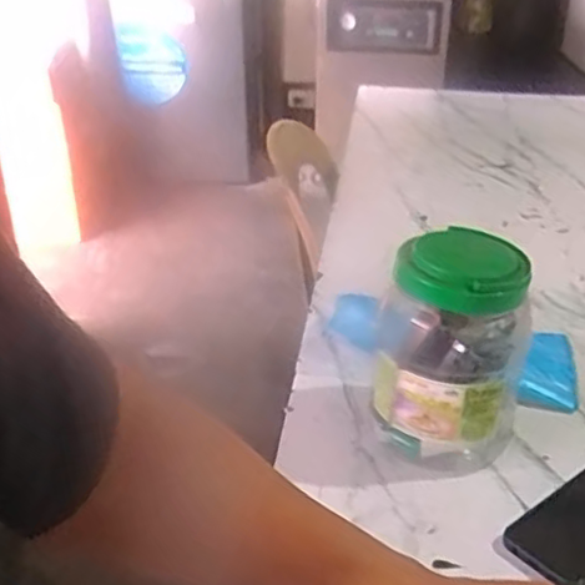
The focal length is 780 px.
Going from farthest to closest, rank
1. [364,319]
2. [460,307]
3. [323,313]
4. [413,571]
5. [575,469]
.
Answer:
[323,313]
[364,319]
[575,469]
[460,307]
[413,571]

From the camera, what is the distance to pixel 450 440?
70.2 cm

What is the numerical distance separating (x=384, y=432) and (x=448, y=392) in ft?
0.322

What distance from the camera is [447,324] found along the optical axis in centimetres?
66.8

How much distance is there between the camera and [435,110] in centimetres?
176.8

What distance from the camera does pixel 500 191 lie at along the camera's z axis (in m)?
1.379

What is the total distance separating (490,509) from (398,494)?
0.275 feet

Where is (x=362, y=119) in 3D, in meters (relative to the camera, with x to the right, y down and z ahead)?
(0.156, -0.378, 1.720)

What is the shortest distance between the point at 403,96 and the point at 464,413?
1.371 metres

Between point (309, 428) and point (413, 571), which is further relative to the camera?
point (309, 428)

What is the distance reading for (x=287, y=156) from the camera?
4.263ft

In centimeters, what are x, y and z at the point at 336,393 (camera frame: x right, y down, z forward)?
(4.8, 11.0, 83.3)

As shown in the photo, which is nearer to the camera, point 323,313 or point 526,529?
point 526,529

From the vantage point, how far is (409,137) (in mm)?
1639

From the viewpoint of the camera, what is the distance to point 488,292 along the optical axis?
0.642 meters

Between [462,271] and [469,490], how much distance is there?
206 millimetres

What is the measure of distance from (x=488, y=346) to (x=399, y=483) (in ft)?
0.501

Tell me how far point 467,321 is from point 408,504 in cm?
17.6

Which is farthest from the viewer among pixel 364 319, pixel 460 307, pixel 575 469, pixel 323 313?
pixel 323 313

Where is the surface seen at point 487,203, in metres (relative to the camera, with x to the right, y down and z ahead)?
(0.336, -0.151, 1.328)

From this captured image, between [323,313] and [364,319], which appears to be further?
[323,313]

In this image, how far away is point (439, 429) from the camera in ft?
2.297

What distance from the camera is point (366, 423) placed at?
0.787 metres
